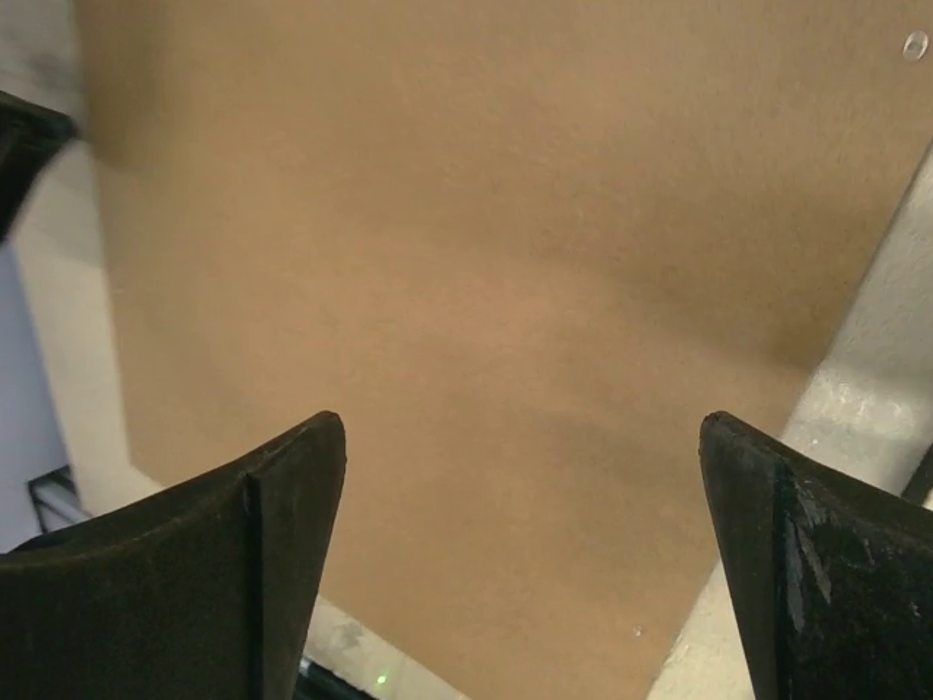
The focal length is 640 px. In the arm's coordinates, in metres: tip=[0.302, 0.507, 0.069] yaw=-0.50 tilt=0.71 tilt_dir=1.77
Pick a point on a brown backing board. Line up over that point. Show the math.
Brown backing board: at (497, 222)
Spot straight below the gripper: (610, 352)
Offset right in the image ~ -0.037 m
Offset up in the image ~ 0.037 m
Image right, in the arm's axes = (cos(yaw), sin(yaw)) = (cos(-0.50), sin(-0.50)) = (0.878, -0.479)
Image up, in the arm's axes = (-sin(yaw), cos(yaw)) = (0.479, 0.878)
Move = offset right * image right + offset up * image up = -0.037 * (0.878, -0.479) + 0.037 * (0.479, 0.878) = (-0.015, 0.050) m
Goal = tip + move = (0.302, 0.507) + (-0.015, 0.050) = (0.287, 0.557) m
Length of the move = sqrt((-0.015)**2 + 0.050**2) = 0.052 m
Lined up already (within 0.02 m)? 0.052 >= 0.02, so no
